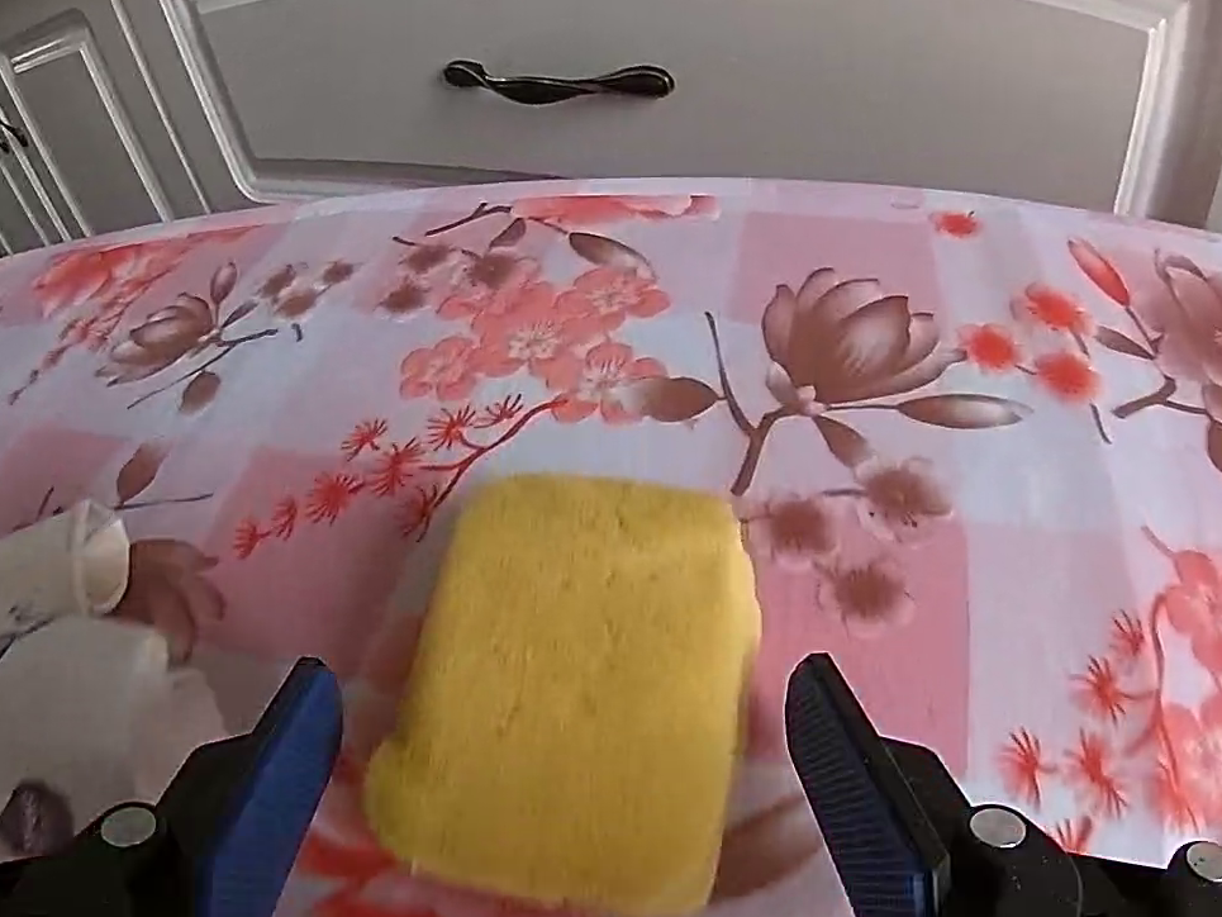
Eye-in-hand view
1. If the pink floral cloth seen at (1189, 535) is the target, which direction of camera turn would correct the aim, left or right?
right
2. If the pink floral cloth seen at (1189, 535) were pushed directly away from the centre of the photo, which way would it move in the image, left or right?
right
